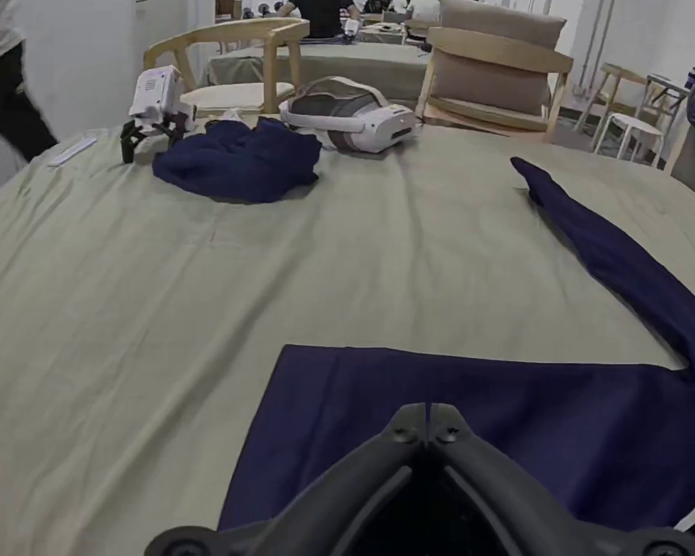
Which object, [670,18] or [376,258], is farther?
[670,18]

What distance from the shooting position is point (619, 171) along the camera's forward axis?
26.29 inches

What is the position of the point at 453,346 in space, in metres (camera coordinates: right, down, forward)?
(0.094, 0.062, 0.303)

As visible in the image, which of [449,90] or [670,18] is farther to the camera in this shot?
[670,18]

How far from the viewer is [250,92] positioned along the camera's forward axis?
1.178 meters

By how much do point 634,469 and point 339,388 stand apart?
0.244 meters

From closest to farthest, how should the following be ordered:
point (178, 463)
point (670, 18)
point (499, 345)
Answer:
point (178, 463) < point (499, 345) < point (670, 18)

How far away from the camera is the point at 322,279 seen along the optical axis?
372mm

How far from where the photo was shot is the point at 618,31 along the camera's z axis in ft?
6.634

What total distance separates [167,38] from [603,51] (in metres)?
3.926

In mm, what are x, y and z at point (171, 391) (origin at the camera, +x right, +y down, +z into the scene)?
(-153, 95, 272)

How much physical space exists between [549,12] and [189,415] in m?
4.583

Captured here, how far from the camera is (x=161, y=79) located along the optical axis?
620mm

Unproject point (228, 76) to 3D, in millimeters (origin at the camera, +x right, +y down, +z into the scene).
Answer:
(-714, -1083, 1702)

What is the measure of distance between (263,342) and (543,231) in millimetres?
396

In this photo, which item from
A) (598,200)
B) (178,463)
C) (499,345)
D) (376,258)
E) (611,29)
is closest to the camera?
(178,463)

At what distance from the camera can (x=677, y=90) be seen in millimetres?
1174

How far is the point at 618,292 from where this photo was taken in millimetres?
340

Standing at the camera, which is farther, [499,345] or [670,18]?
[670,18]

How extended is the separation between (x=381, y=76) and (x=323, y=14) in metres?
1.495

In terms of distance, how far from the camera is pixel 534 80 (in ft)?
3.048

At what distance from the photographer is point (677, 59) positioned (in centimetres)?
151.9

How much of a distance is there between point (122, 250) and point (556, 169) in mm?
798
